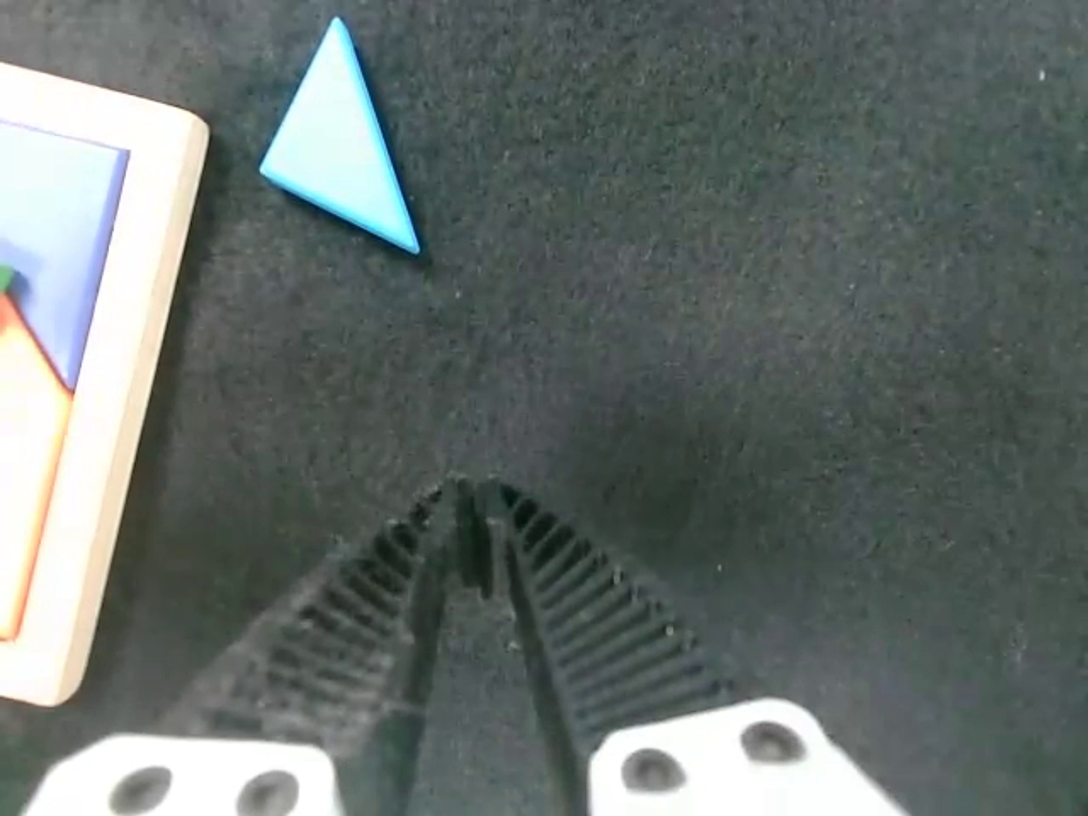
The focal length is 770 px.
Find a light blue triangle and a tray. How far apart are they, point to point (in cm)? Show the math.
Light blue triangle: pixel (344, 148), depth ≈ 15.1 cm
Tray: pixel (119, 339), depth ≈ 15.3 cm
Gap in the image plane ≈ 5.8 cm
Depth gap = 15.3 − 15.1 = 0.2 cm
Straight-line distance = √(gap in the image plane² + depth gap²) = √(5.8² + 0.2²) = 5.8 cm
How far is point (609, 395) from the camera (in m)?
0.159
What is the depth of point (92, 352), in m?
0.153
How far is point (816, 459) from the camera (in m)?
0.160
